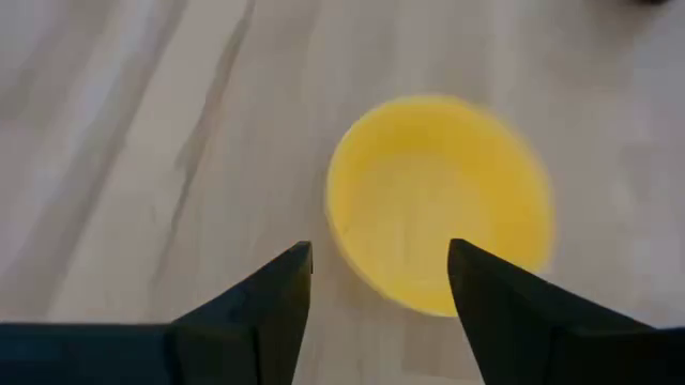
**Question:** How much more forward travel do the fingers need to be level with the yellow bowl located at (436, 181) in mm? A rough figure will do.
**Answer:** 121 millimetres

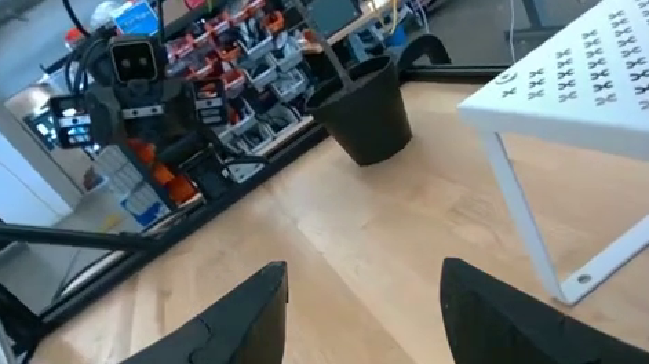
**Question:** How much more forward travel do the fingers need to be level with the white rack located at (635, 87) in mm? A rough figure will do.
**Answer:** 54 millimetres

